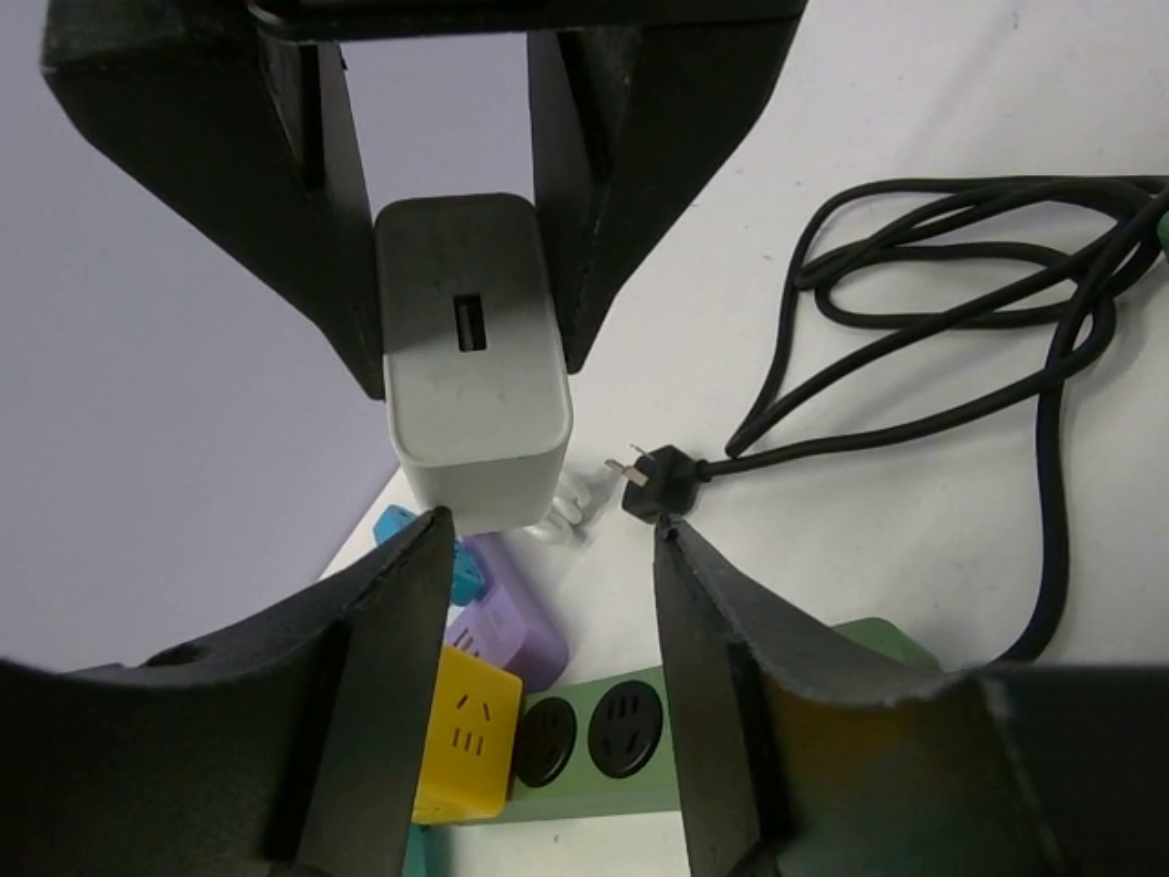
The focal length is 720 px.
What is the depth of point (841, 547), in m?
0.285
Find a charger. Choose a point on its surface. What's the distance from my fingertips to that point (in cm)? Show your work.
Where the fingertips would meet: pixel (553, 528), depth ≈ 14.9 cm
Charger: pixel (477, 379), depth ≈ 12.1 cm
Forward = object depth - fingertip depth = 12.1 - 14.9 = -2.8 cm
Right of the fingertips ≈ -1.2 cm
Down from the fingertips ≈ -2.9 cm
Straight-line distance = √(forward² + right² + down²) = √((-2.8)² + (-1.2)² + (-2.9)²) = 4.2 cm
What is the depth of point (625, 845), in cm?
27.9
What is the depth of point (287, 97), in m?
0.082
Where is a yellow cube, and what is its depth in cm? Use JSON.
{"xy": [464, 775], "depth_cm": 28.4}
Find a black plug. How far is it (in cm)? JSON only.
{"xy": [663, 479], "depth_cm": 35.1}
